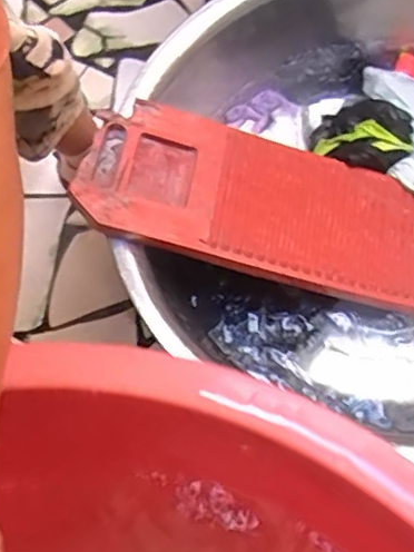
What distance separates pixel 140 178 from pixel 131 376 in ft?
1.699

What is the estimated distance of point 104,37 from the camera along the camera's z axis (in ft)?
4.144

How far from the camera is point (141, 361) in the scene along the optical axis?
0.374 meters

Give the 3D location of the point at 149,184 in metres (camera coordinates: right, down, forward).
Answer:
(-0.070, -0.117, 0.858)

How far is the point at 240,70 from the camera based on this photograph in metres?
1.054

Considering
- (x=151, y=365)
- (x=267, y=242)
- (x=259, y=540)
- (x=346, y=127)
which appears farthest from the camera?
(x=346, y=127)

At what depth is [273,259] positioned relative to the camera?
832 mm

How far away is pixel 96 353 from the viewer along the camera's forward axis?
38.0cm

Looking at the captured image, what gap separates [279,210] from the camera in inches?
34.11

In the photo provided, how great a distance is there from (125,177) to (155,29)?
524 mm

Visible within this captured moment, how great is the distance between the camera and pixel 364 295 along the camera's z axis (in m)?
0.858

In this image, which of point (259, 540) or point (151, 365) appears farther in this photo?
point (259, 540)

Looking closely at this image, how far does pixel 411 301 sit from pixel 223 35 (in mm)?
506

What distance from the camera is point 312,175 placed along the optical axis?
90.4 centimetres

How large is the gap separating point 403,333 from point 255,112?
1.367ft

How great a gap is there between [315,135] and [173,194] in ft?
0.963

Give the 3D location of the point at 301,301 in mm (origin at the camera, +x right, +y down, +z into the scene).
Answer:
(129, 33, 897)

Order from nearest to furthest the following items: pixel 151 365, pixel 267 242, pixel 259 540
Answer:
pixel 151 365, pixel 259 540, pixel 267 242

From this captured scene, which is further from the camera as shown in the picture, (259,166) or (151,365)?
(259,166)

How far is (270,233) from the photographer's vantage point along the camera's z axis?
85.1 centimetres

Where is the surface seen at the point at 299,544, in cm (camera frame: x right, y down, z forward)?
(6.2, 17.6, 43.8)

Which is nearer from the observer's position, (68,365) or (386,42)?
(68,365)

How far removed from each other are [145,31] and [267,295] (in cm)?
62.1
